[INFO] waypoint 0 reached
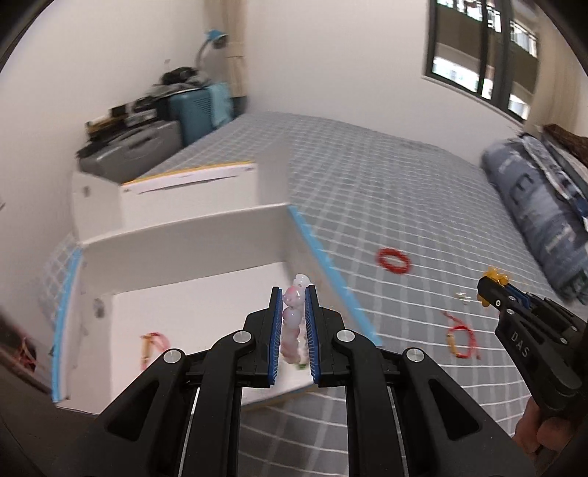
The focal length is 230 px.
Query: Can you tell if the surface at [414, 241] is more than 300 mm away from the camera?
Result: yes
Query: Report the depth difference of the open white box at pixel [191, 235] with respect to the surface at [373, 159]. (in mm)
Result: -565
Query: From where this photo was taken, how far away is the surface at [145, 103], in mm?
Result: 712
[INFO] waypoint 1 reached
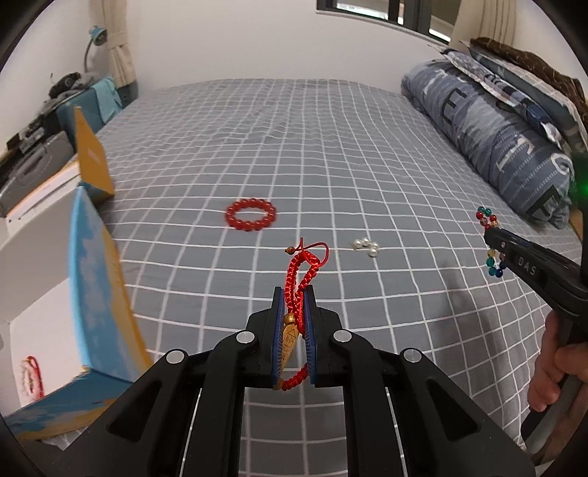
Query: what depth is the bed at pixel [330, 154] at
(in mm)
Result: 488
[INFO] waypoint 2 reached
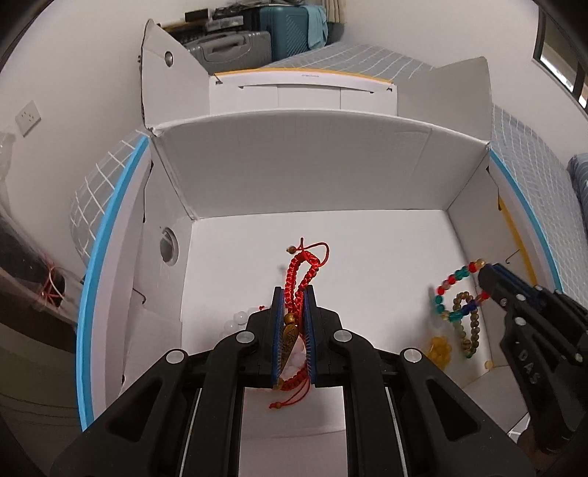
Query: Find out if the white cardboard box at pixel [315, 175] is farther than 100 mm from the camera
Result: yes
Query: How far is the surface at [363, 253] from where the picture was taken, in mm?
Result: 222
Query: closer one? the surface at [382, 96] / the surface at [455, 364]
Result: surface at [455, 364]
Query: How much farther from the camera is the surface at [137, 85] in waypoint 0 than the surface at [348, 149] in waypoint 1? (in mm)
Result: 173
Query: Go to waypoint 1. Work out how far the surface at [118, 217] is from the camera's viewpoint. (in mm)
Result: 310
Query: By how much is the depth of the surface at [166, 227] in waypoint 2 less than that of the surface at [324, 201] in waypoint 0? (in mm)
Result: 414
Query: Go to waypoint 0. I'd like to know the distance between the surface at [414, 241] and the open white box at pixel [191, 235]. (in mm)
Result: 473
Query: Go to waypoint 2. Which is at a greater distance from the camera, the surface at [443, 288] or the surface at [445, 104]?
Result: surface at [445, 104]
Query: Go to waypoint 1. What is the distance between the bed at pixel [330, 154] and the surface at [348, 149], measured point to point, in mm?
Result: 61
